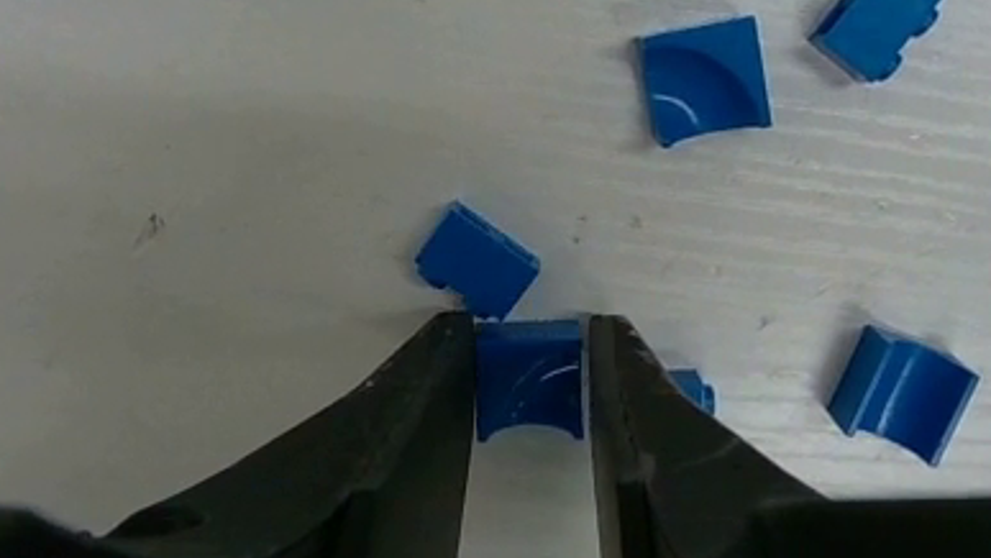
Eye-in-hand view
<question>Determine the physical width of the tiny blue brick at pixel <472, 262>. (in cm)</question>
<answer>1.5 cm</answer>
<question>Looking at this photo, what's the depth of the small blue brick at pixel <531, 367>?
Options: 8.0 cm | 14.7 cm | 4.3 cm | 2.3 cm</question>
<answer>14.7 cm</answer>
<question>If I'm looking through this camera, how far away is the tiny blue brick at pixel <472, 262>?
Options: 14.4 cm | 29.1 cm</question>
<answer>14.4 cm</answer>
